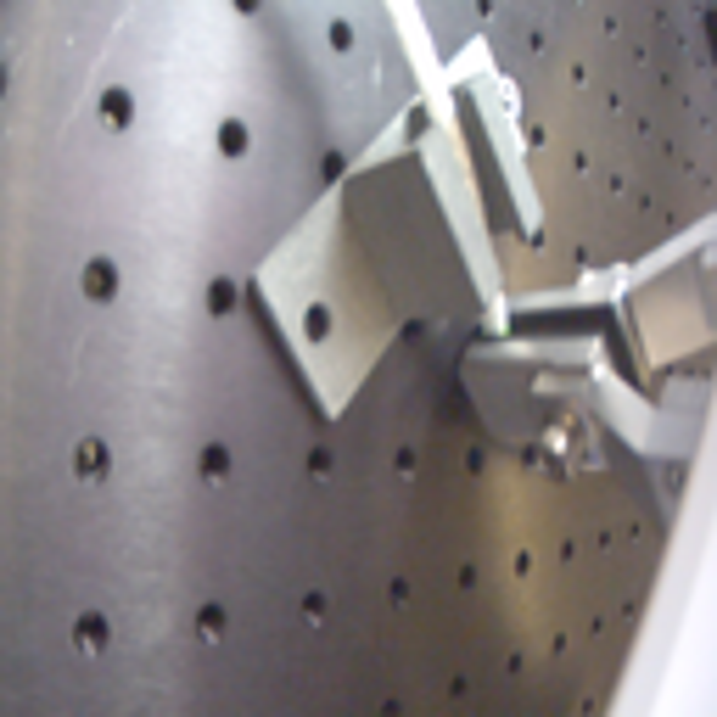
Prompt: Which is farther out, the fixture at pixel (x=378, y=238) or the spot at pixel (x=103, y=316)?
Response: The fixture at pixel (x=378, y=238)

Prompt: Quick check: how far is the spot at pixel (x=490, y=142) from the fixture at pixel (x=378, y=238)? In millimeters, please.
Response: 29 millimeters

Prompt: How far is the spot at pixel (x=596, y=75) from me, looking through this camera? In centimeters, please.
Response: 19.6 centimeters

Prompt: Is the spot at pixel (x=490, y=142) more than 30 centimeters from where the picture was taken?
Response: No

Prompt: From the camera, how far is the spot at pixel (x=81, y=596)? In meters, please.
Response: 0.097 meters

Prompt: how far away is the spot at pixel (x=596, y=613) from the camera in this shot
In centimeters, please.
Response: 20.2 centimeters

